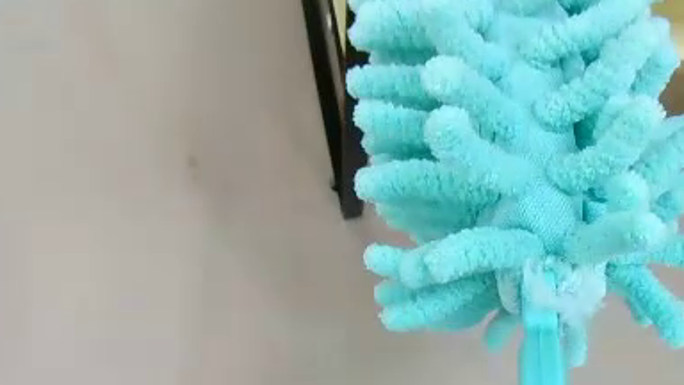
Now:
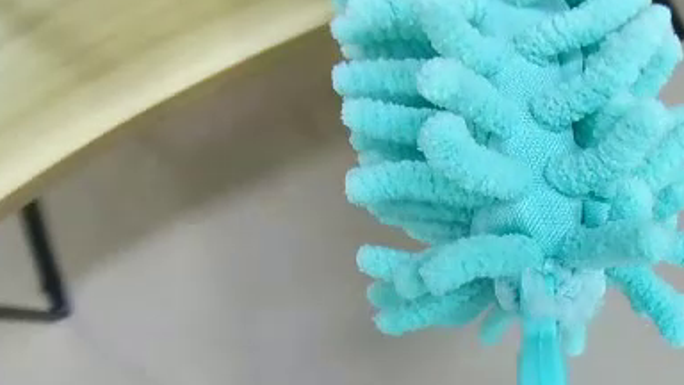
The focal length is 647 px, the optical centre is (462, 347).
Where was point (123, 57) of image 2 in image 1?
hidden
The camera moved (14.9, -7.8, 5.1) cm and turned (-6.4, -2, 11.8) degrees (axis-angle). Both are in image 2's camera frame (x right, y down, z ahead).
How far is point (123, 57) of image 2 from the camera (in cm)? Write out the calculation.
In image 1: hidden, so can't triangulate
Depth ≈ 16.0 cm
